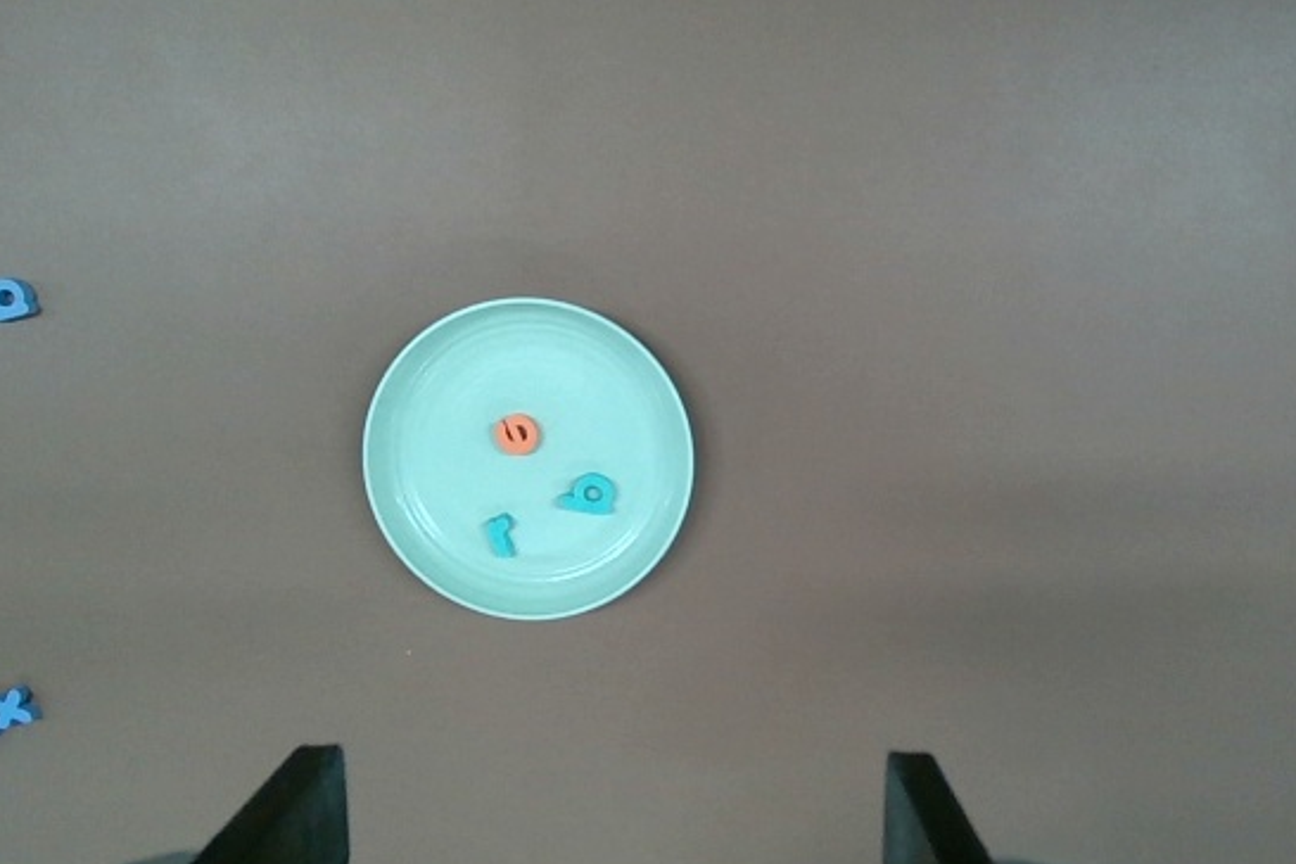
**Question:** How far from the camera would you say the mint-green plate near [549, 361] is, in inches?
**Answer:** Roughly 22.1 in from the viewpoint.

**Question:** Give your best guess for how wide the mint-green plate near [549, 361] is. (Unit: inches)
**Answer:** I'd put it at 7.8 in.

